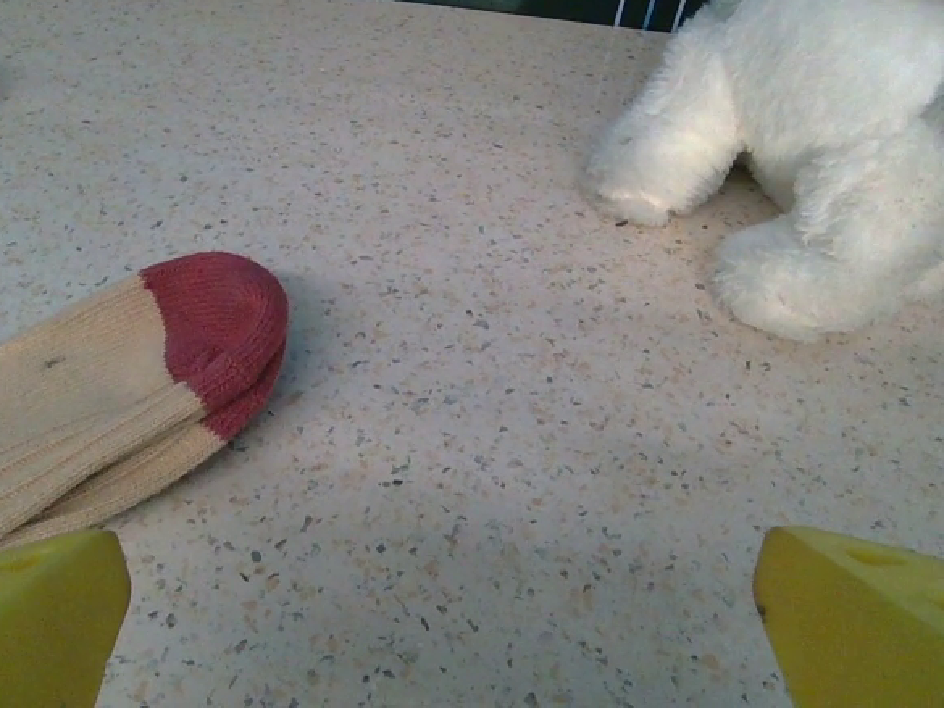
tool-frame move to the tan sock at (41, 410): 4.8 inches left, 1.4 inches down and 3.6 inches forward
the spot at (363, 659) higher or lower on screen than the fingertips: lower
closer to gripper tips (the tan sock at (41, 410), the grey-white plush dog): tan sock
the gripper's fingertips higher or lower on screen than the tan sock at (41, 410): lower
